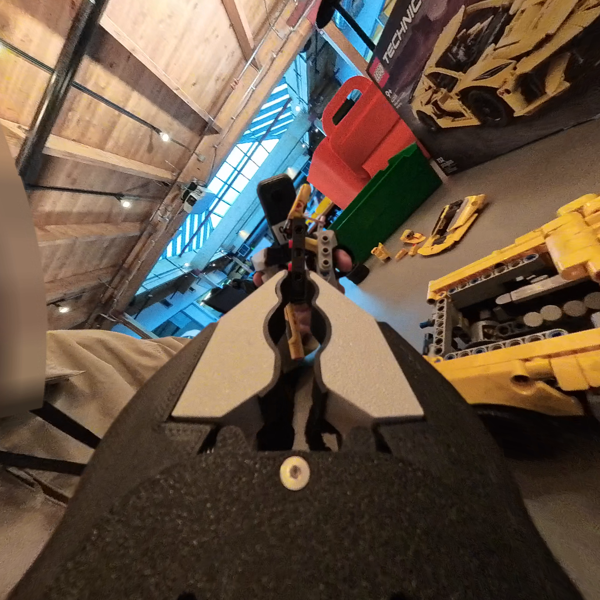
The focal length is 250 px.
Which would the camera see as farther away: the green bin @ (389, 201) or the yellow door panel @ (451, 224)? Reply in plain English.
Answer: It would be the green bin.
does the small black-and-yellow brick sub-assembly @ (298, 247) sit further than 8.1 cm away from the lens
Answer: Yes.
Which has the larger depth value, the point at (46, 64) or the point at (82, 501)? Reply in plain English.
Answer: That would be the point at (46, 64).
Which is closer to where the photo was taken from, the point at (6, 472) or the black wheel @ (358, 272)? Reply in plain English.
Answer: It's the point at (6, 472).
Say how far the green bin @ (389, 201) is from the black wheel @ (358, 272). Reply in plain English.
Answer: Around 17.5 cm.
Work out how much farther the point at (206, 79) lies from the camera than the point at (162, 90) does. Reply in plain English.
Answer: By about 51.1 cm.
